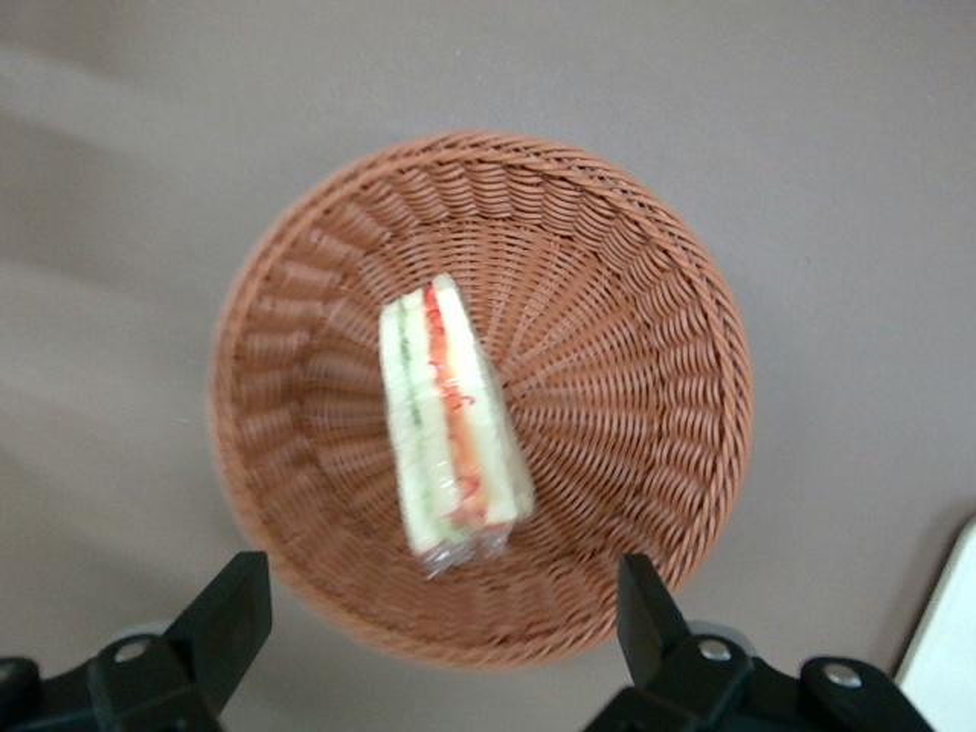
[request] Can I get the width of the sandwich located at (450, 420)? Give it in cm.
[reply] Approx. 5.5 cm.
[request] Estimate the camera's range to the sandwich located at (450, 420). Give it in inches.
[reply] Approx. 10.5 in.
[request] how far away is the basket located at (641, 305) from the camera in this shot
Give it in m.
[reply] Approx. 0.348 m.
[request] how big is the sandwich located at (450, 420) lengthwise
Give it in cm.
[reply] Approx. 13.6 cm.
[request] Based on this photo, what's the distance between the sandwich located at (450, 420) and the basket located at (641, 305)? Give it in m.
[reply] Approx. 0.147 m.
